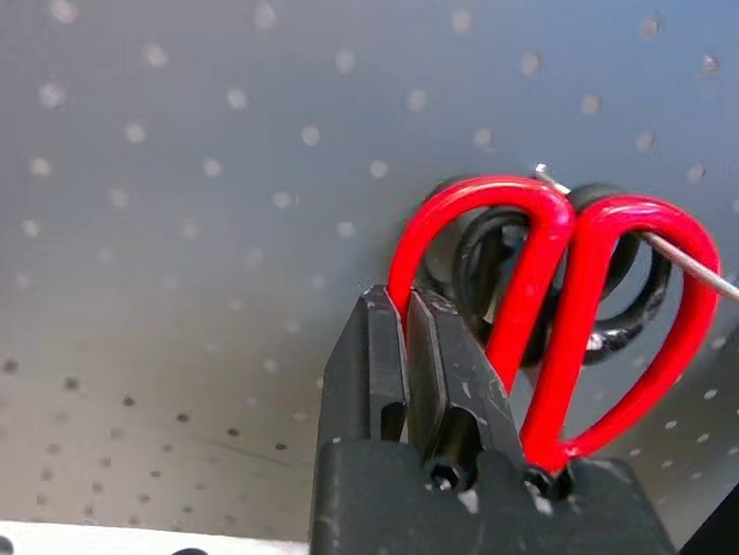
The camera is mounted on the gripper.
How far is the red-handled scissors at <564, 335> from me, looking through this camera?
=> approx. 11.5 centimetres
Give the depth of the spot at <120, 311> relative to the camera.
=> approx. 17.9 centimetres
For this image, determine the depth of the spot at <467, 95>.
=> approx. 14.2 centimetres
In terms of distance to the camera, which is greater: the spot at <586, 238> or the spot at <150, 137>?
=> the spot at <150, 137>
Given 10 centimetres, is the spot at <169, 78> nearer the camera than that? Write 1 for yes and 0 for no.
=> 0
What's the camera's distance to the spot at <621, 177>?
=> approx. 15.9 centimetres
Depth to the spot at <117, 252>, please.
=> approx. 16.5 centimetres
